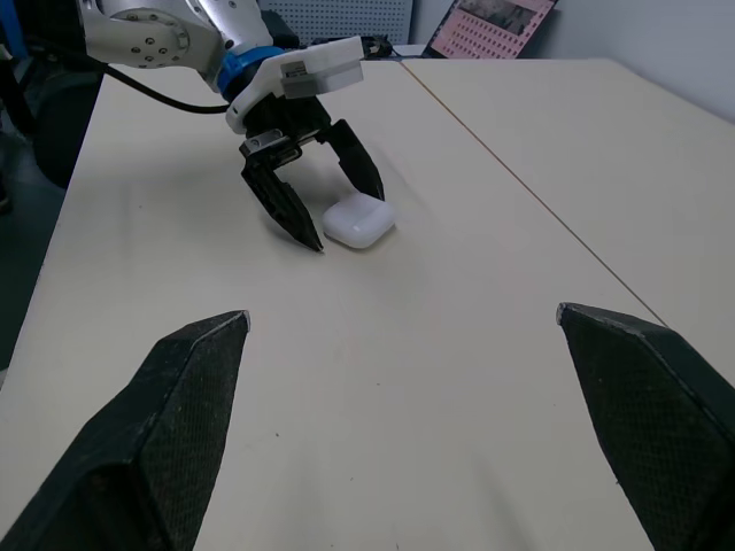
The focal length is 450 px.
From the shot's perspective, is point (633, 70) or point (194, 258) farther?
point (633, 70)

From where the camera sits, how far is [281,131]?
1.012ft

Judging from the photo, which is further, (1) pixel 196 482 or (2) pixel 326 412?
(2) pixel 326 412

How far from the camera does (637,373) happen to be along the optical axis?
7.3 centimetres

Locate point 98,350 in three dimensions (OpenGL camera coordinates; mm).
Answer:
(-151, -41, -248)

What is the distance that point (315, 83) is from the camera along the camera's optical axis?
262 mm

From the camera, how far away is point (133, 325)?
261 mm

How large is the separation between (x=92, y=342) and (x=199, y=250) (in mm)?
87

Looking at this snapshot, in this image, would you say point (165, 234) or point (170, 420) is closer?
point (170, 420)

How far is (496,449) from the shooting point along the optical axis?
213 millimetres

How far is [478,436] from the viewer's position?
21.7cm

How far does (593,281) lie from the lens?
1.033ft

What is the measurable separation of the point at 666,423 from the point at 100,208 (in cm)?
37.1

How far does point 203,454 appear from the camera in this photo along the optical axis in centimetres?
7.4

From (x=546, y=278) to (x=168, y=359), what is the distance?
288 millimetres

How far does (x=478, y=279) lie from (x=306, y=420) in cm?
15.3

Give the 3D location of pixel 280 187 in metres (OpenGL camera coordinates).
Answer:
(-0.060, 0.061, -0.305)

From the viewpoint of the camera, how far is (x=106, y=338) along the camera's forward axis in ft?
0.83

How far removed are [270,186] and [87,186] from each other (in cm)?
16.5

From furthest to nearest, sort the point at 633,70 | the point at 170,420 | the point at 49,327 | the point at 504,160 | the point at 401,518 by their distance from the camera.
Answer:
the point at 633,70 → the point at 504,160 → the point at 49,327 → the point at 401,518 → the point at 170,420

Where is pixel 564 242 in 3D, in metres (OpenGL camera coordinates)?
(0.150, 0.026, -0.345)

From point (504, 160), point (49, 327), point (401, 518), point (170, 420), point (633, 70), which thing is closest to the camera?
point (170, 420)
